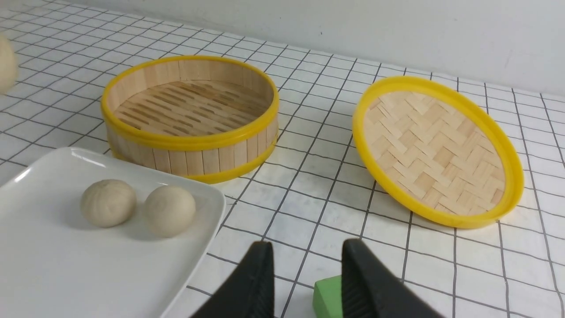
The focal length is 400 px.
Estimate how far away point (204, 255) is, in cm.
37.1
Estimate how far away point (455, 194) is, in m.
0.470
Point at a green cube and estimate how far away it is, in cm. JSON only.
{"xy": [326, 303], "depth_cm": 32.2}
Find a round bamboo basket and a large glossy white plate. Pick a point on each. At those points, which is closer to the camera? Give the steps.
Round bamboo basket: pixel (191, 105), depth ≈ 55.3 cm
Large glossy white plate: pixel (83, 270), depth ≈ 36.9 cm
Depths: 36.9 < 55.3
Closer: large glossy white plate
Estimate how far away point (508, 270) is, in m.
0.400
